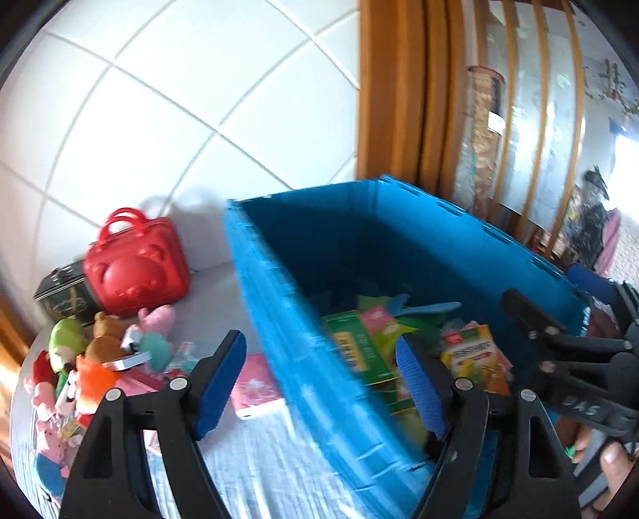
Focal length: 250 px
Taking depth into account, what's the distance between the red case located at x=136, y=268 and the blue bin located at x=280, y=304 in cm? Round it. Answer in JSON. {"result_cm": 50}
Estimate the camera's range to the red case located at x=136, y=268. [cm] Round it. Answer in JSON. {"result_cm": 50}
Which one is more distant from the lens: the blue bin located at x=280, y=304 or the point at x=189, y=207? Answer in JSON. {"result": "point at x=189, y=207"}
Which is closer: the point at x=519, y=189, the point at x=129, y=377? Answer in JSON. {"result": "point at x=129, y=377"}
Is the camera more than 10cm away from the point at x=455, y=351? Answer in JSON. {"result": true}
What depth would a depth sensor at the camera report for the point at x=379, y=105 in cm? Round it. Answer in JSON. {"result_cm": 62}
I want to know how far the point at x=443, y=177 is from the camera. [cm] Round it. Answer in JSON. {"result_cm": 87}
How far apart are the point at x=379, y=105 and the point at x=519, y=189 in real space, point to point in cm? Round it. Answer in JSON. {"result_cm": 99}
